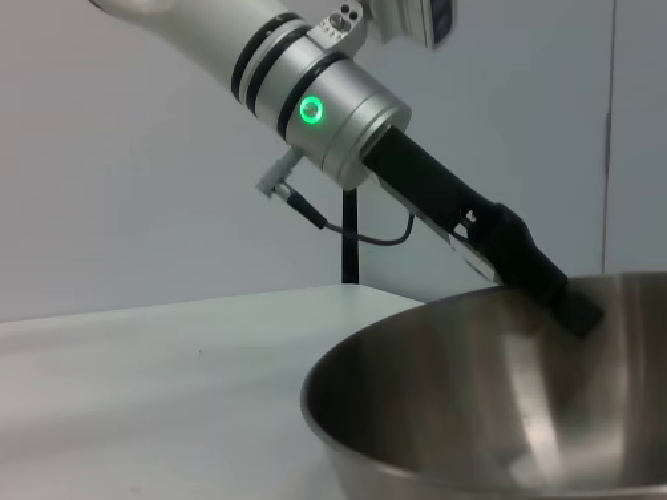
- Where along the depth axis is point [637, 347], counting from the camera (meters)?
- I'd estimate 0.364 m.
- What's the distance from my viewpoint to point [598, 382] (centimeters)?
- Its depth is about 36.9 cm.
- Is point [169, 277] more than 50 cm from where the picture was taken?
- yes
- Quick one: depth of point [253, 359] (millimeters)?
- Roughly 675 mm.
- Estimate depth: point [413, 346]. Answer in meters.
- Point [413, 346] sits about 0.378 m away.
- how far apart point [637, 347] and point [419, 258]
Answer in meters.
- approx 0.543 m
